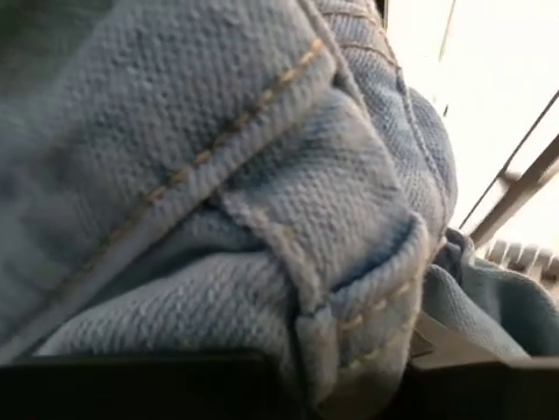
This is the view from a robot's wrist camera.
<question>Find the depth of the spot at pixel [228, 79]. [inches]</question>
<answer>2.2</answer>
<question>Find the depth of the spot at pixel [62, 228]. [inches]</question>
<answer>2.5</answer>
<question>Find the depth of the spot at pixel [6, 314]. [inches]</question>
<answer>2.7</answer>
<question>Find the depth of the spot at pixel [55, 235]. [inches]</question>
<answer>2.5</answer>
